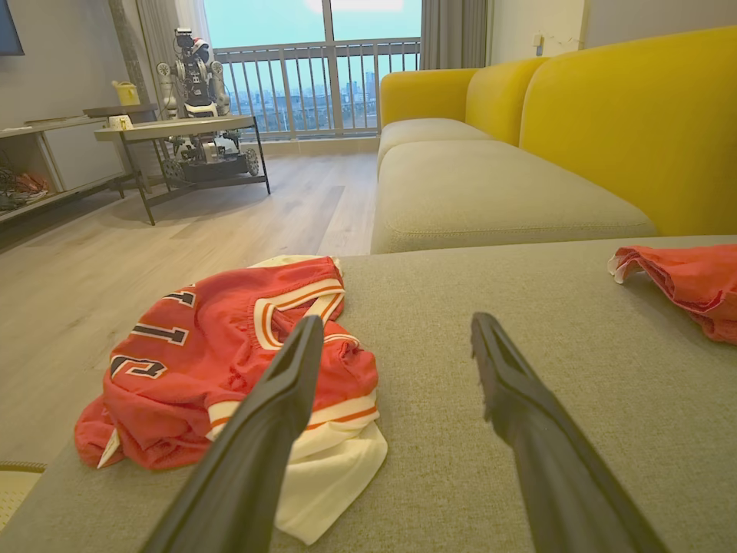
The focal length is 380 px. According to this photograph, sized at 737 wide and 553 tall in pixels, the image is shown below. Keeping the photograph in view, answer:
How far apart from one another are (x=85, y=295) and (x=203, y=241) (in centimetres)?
52.8

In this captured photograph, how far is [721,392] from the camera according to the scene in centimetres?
24.3

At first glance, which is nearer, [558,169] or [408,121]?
[558,169]

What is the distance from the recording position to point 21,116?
7.454 feet

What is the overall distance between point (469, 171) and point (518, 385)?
3.242ft

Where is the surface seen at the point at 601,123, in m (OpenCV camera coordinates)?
(0.622, -0.411, 0.965)

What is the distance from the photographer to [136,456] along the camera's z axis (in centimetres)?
24.1

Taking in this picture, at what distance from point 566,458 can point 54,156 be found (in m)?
2.754

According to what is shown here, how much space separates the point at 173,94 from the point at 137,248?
4.920ft

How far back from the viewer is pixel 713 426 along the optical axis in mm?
223

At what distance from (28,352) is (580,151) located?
1.689 metres

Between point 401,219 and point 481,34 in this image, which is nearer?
point 401,219

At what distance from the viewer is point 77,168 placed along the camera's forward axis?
224.4cm

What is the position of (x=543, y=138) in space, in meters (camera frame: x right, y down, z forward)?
(0.649, -0.514, 1.366)

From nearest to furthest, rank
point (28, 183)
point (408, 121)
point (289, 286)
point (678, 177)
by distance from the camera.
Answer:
point (289, 286), point (678, 177), point (28, 183), point (408, 121)

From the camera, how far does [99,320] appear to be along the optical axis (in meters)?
1.209

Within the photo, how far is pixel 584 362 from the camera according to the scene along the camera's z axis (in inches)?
11.13

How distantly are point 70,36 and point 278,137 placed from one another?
1856 mm

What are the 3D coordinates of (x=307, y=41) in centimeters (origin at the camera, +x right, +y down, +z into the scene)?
(-58.5, -227.5, 374.0)

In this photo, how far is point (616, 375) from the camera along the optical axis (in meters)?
0.268

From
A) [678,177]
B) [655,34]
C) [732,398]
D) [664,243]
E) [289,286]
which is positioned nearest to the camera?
[732,398]

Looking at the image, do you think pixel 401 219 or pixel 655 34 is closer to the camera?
pixel 401 219

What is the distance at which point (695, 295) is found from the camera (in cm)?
28.2
